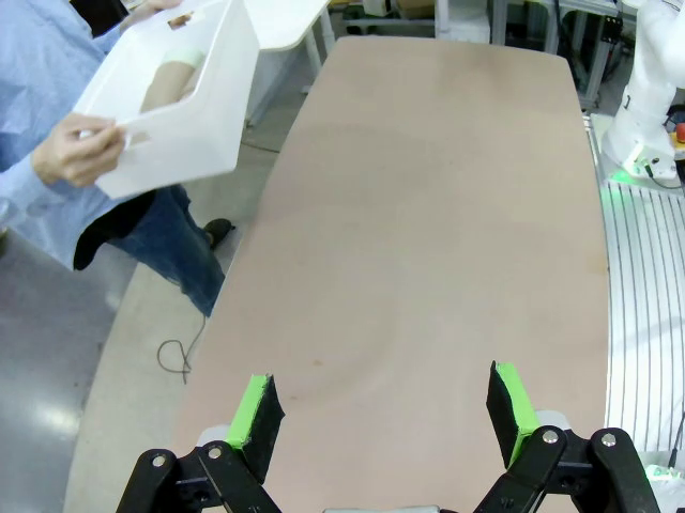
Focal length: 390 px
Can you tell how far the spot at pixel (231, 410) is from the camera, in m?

0.515

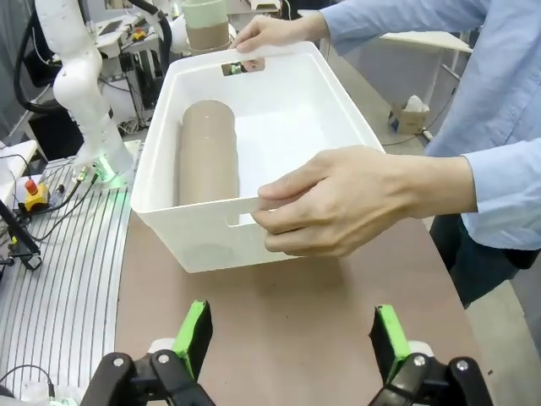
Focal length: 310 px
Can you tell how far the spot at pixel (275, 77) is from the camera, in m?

0.544

